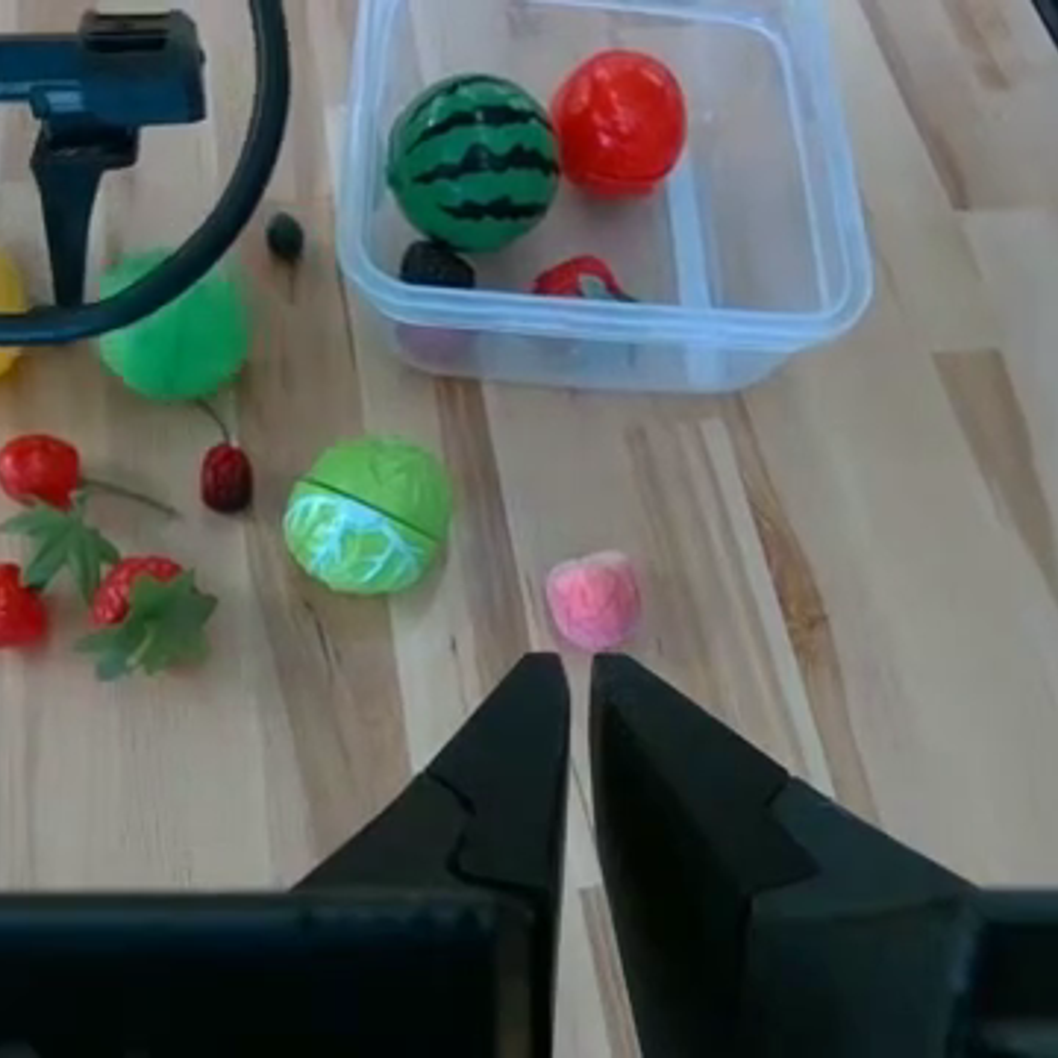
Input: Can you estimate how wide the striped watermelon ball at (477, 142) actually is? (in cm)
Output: 6.0 cm
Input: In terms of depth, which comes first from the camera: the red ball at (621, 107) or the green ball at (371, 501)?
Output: It's the green ball.
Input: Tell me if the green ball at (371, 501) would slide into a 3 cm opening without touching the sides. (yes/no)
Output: No
